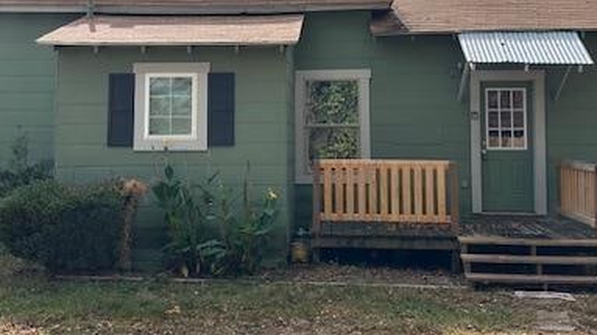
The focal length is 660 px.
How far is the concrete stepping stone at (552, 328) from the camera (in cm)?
568.4
